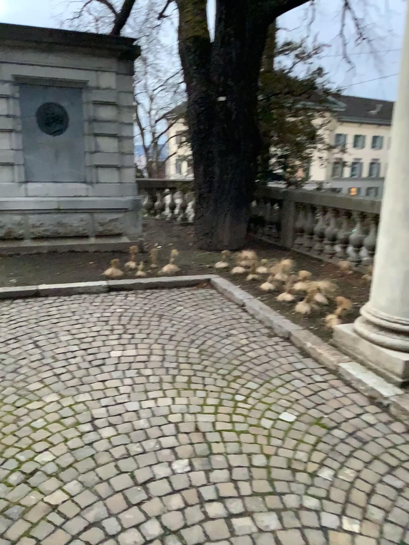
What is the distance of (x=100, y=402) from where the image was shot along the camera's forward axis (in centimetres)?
274

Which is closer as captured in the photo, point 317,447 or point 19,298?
point 317,447

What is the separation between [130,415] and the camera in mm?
2623

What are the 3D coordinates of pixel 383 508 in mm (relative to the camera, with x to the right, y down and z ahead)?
(809, 1092, 2027)

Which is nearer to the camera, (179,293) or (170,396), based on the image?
(170,396)

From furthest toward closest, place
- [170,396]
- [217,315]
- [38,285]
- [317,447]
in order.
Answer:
1. [38,285]
2. [217,315]
3. [170,396]
4. [317,447]

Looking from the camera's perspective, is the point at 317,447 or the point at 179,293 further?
the point at 179,293

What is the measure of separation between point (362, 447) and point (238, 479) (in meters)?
0.76

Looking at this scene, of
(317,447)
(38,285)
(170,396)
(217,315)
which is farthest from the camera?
(38,285)

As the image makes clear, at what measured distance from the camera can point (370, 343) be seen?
3242 mm

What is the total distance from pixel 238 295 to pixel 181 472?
271 cm

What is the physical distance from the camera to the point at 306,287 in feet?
14.6

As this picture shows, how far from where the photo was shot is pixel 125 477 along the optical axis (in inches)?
83.5

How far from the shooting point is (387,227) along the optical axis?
316 cm

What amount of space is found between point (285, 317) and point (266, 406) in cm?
148

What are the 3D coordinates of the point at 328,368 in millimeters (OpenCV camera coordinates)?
(912, 746, 3299)

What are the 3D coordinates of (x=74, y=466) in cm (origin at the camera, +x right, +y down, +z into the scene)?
(-62, 96, 217)

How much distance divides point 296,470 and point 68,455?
114 cm

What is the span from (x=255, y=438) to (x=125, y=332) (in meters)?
1.72

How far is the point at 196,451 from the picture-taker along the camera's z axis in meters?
2.33

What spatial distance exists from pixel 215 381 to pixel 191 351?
494 mm

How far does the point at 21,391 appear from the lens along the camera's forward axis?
2.83 meters

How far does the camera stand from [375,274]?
3.24 meters
